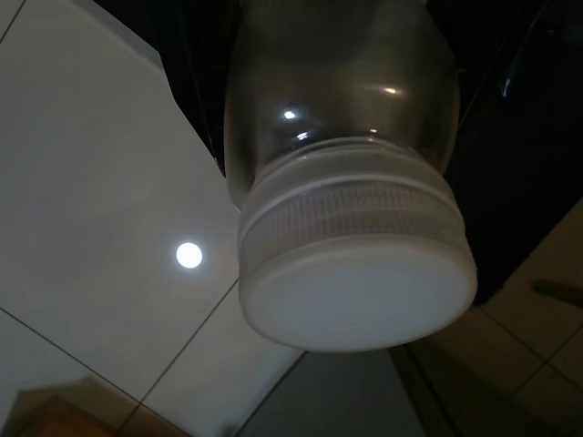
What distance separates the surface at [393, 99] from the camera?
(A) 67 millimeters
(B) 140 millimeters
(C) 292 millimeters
A

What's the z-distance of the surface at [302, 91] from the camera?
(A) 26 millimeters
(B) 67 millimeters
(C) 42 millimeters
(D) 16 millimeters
B

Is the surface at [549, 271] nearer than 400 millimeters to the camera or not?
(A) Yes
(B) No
B

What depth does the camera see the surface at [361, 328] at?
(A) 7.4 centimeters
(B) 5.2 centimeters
A

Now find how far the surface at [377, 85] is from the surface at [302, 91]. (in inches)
0.5 inches

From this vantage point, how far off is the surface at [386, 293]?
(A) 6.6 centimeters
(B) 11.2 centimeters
A

